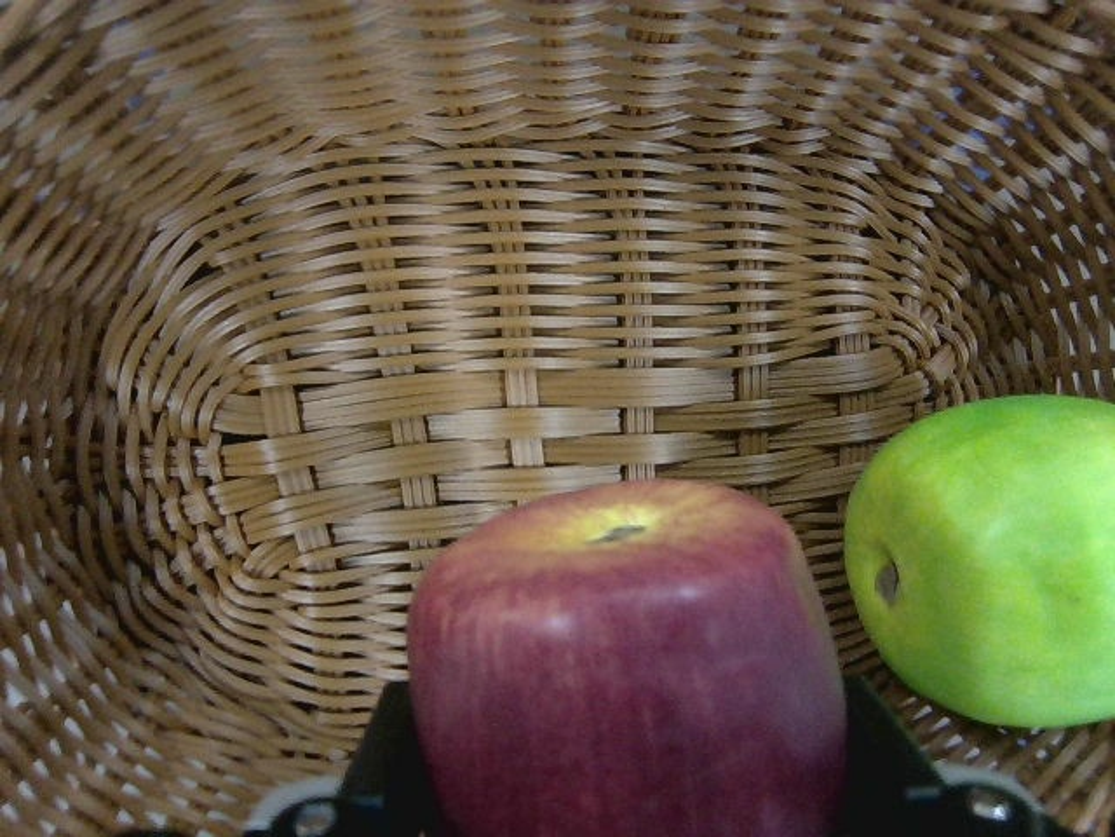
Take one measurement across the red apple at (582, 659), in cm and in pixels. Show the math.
True span ~ 7.3 cm
Edge pixels: (410, 659), (835, 659)
Span in pixels = 835 - 410 = 425 px
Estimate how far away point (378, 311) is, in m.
0.213
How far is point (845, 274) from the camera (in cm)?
23.9
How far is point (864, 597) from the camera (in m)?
0.217
